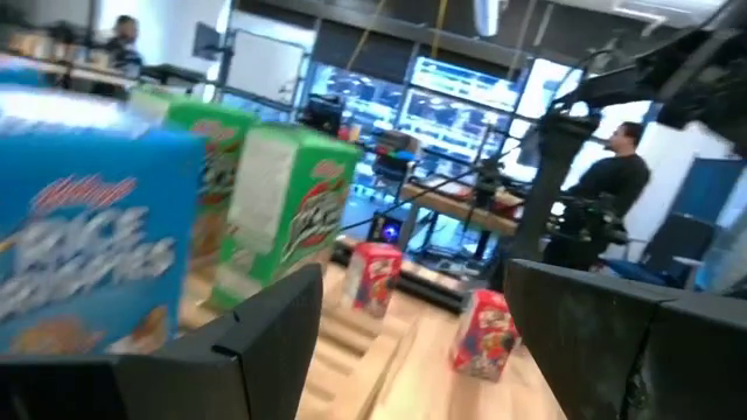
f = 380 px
Would the robot find the red box near (486, 334) narrow enough for its fingers, which open to 4 cm?
[A] No [B] Yes
A
which way should the green cereal box near (222, 123) move sideways to be horizontally centered in the image? select one please.
[A] left [B] right
B
where is the green cereal box near (222, 123) relative to the red box near (486, 334) in camera left/right, up/down, forward/back terms?
[A] 26.6 cm to the right, 24.0 cm up and 30.3 cm back [B] 26.6 cm to the right, 24.0 cm down and 30.3 cm back [C] 26.6 cm to the left, 24.0 cm up and 30.3 cm back [D] 26.6 cm to the left, 24.0 cm down and 30.3 cm back
C
